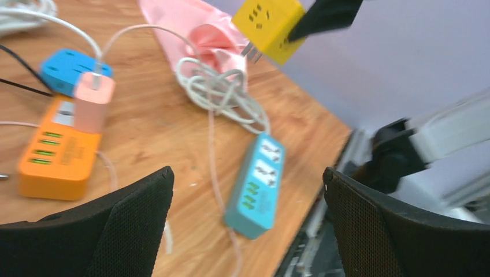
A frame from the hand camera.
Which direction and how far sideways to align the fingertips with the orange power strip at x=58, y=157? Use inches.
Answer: Left by 6.4 inches
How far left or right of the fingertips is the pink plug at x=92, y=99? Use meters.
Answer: Left by 0.140 meters
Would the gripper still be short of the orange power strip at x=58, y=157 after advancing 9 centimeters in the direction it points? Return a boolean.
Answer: False
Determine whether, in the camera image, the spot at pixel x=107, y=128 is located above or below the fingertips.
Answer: Above
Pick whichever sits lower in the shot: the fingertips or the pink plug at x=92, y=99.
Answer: The fingertips
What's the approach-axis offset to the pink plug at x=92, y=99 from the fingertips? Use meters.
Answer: ~0.085 meters
